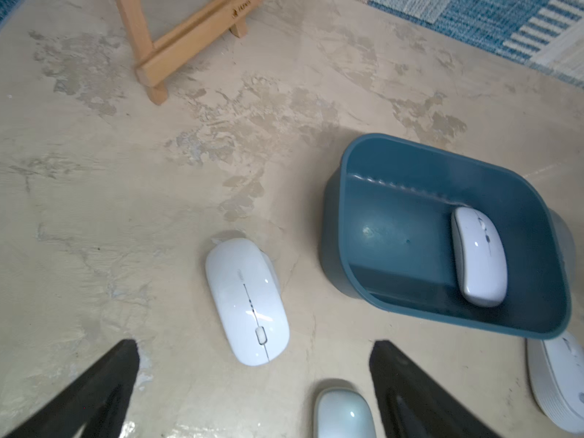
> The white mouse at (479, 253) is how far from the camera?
27.6 centimeters
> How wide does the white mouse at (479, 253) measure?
5.6 centimeters
